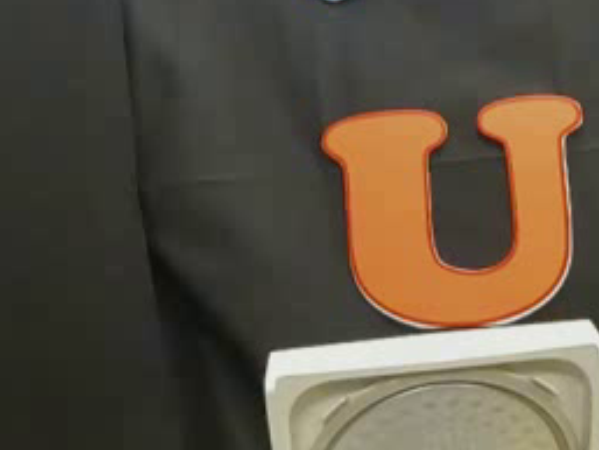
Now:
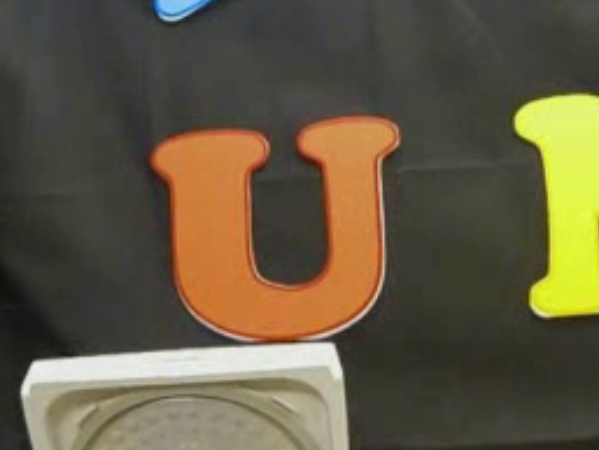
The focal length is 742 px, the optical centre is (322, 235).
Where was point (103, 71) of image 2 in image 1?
[264, 53]
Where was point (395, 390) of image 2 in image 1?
hidden
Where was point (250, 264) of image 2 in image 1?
[431, 249]
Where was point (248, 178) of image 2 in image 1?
[426, 160]
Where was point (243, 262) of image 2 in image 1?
[424, 247]
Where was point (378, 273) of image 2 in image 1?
[565, 255]
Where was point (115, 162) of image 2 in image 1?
[282, 146]
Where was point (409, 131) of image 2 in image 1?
[591, 109]
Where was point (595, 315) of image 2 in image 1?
out of view
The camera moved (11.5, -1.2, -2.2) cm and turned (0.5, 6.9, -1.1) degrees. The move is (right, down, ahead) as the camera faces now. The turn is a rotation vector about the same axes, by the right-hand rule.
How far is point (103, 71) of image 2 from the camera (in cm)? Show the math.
Match in image 1: (264, 53)
Lens distortion: too large to triangulate
Estimated depth: about 95.3 cm
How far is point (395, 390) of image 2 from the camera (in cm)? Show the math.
Match in image 1: hidden, so can't triangulate
Estimated depth: about 84.0 cm
